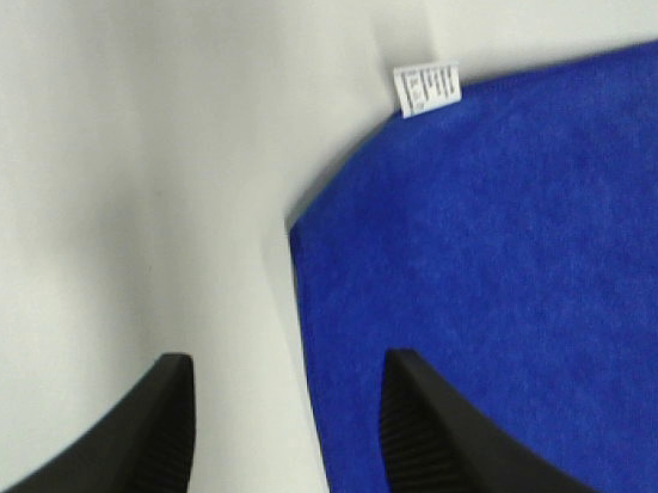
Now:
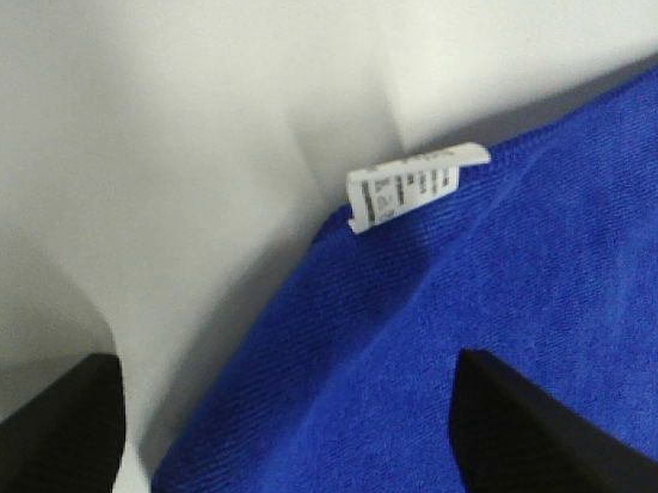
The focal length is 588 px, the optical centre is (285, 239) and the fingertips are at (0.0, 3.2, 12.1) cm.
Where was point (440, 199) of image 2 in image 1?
[451, 104]
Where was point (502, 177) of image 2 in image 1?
[493, 99]
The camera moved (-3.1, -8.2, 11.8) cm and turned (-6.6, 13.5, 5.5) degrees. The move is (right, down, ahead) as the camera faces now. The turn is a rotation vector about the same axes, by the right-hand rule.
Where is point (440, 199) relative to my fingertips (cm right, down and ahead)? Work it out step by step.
Match in image 1: (451, 104)
Lens distortion: small
Corrected for the turn = (451, 104) rotated by (6.6, -13.5, -5.5) degrees = (295, 28)
Disparity in y = 28 - 199 = -171 px
Pixels from centre = 28 - 239 = -211 px
Depth = (focal length * move down - pixels from centre * move ahead) / disparity = (588 * (-8.2) - (-211) * 11.8) / (-171) = (-4821.6 - (-2489.8)) / (-171) = -2331.8 / (-171) = 13.6 cm
Right of the camera = (x - centre x) * depth / focal length = (440 - 285) * 13.6 / 588 = 3.6 cm
Down from the camera = (y - centre y) * depth / focal length = (199 - 239) * 13.6 / 588 = -0.9 cm
From the fingertips = (right, down, depth) - fingertips = (3.6, -0.9, 13.6) - (0.0, 3.2, 12.1) = (3.6, -4.1, 1.5) cm
Between the fingers? no
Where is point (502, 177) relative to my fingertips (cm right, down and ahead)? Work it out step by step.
Match in image 1: (493, 99)
Lens distortion: small
Corrected for the turn = (493, 99) rotated by (6.6, -13.5, -5.5) degrees = (334, 21)
Disparity in x = 334 - 502 = -168 px
Pixels from centre = 334 - 285 = 49 px
Depth = (focal length * move right - pixels from centre * move ahead) / disparity = (588 * (-3.1) - 49 * 11.8) / (-168) = (-1822.8 - 578.2) / (-168) = -2401 / (-168) = 14.3 cm
Right of the camera = (x - centre x) * depth / focal length = (502 - 285) * 14.3 / 588 = 5.3 cm
Down from the camera = (y - centre y) * depth / focal length = (177 - 239) * 14.3 / 588 = -1.5 cm
From the fingertips = (right, down, depth) - fingertips = (5.3, -1.5, 14.3) - (0.0, 3.2, 12.1) = (5.3, -4.7, 2.2) cm
Between the fingers? no
